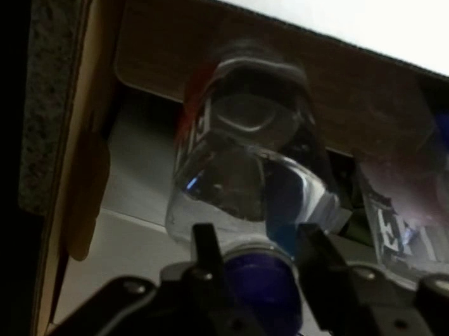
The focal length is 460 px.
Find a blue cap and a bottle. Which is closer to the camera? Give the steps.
Blue cap: pixel (261, 281), depth: about 15.1 cm
Bottle: pixel (252, 180), depth: about 18.8 cm
Depths: 15.1 < 18.8
Closer: blue cap
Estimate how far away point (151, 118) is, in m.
0.39
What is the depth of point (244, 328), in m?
0.10
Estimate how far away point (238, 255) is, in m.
0.16
